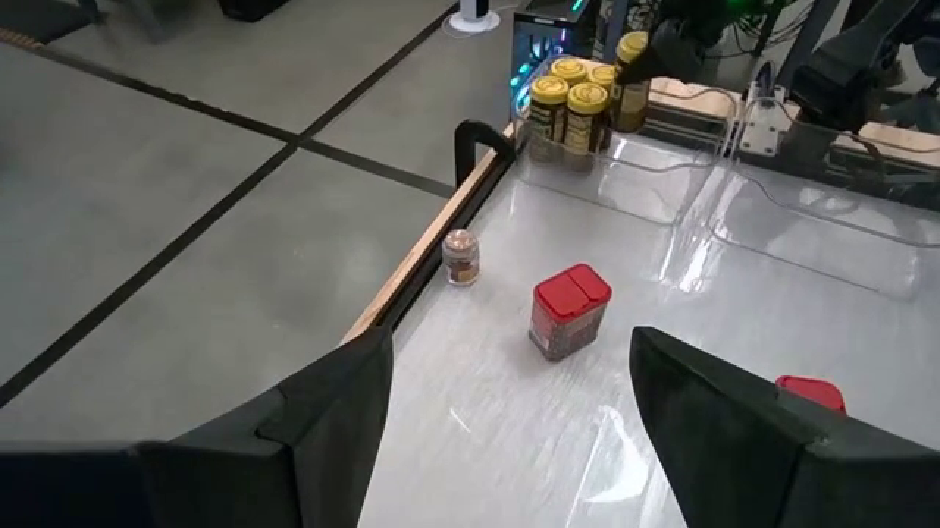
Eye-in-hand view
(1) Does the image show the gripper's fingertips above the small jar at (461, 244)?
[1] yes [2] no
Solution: [2]
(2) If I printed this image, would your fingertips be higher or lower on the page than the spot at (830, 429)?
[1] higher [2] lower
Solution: [1]
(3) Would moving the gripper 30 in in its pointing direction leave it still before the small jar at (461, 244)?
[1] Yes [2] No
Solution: [2]
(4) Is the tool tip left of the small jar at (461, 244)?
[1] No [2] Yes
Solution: [1]
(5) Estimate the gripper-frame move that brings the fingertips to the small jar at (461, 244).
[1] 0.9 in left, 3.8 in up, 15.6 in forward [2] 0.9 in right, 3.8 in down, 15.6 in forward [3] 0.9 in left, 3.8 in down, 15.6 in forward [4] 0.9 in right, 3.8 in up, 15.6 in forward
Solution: [3]
